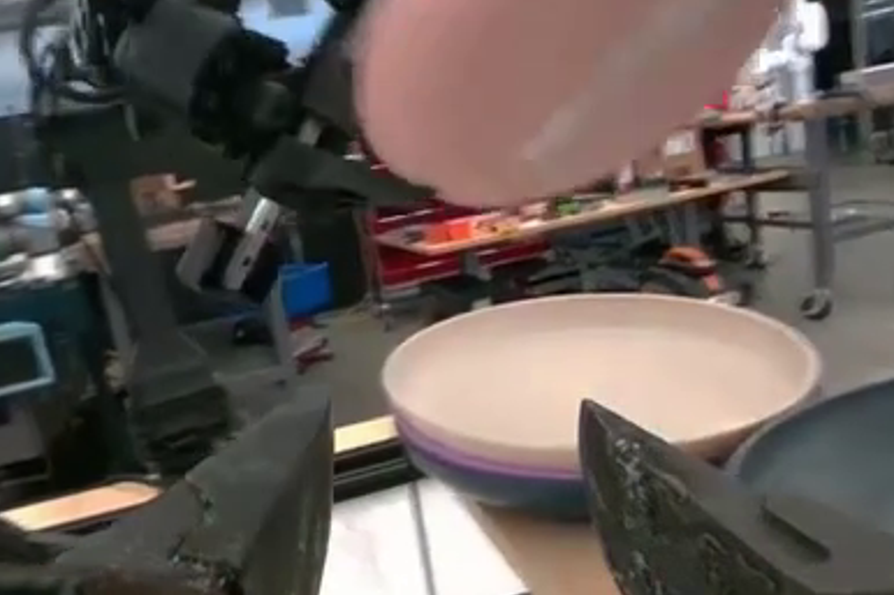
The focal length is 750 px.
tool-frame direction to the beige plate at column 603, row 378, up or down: Down.
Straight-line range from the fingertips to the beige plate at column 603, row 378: 13.9 inches.
